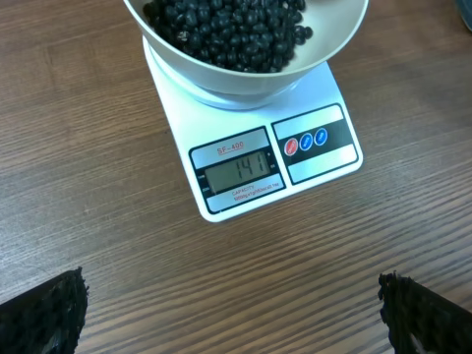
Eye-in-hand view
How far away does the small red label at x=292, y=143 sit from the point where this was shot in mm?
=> 272 millimeters
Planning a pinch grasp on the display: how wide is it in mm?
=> 20 millimeters
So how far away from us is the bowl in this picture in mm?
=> 242 millimeters
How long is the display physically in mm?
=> 50 millimeters
